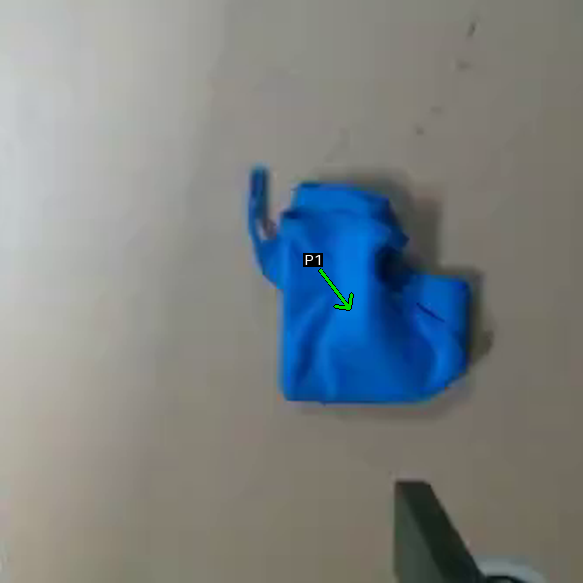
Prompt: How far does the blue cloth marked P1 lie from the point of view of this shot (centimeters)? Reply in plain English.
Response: Depth: 39.9 centimetres.

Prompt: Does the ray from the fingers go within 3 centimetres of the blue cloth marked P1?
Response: No

